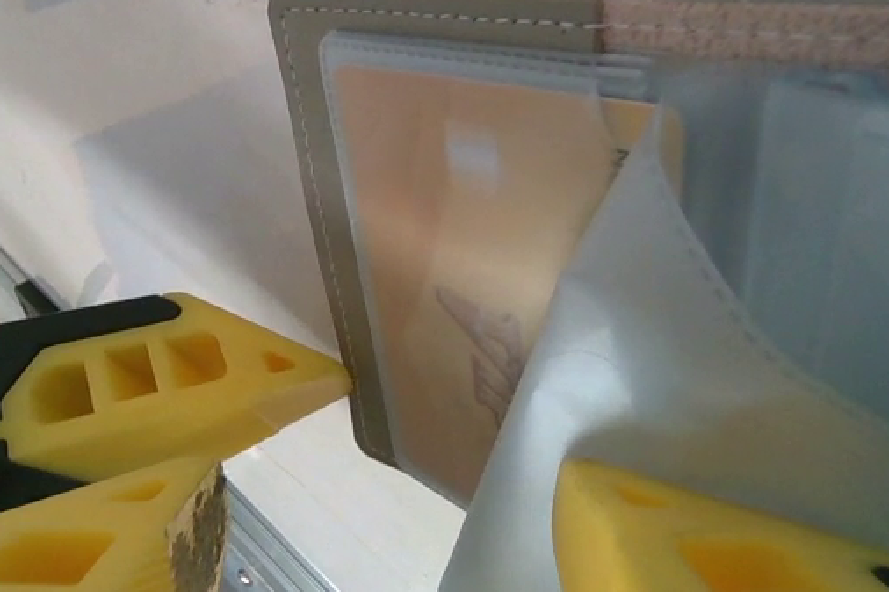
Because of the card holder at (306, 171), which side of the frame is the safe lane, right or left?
Right.
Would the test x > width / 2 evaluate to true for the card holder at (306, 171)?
No.
